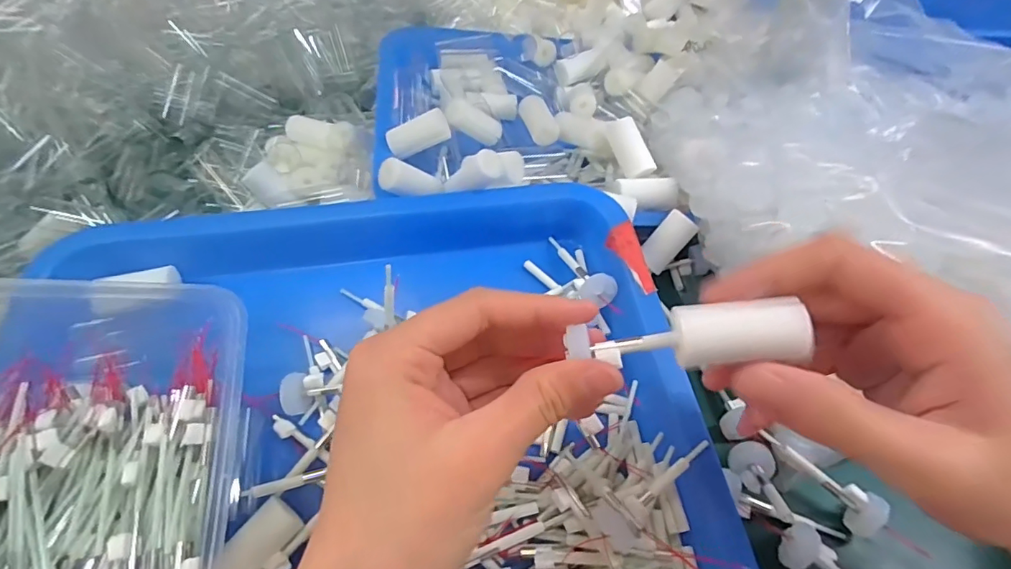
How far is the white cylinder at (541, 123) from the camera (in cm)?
37.6
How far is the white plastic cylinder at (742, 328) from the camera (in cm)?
16.8
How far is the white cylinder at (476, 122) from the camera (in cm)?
36.1
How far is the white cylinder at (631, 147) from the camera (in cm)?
34.9
